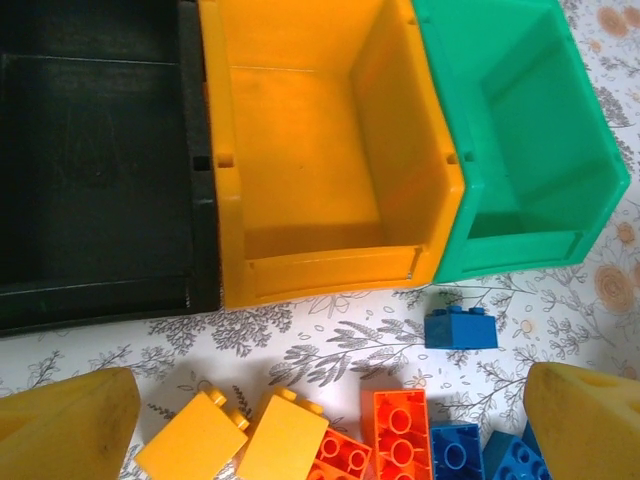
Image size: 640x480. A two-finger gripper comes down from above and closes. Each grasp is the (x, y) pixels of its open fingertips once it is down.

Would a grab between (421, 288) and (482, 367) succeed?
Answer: No

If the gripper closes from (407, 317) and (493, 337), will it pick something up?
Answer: Yes

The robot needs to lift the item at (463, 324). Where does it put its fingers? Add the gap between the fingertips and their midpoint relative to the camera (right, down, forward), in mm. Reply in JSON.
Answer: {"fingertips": [[400, 326], [497, 353]], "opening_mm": 72, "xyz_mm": [81, 64, 248]}

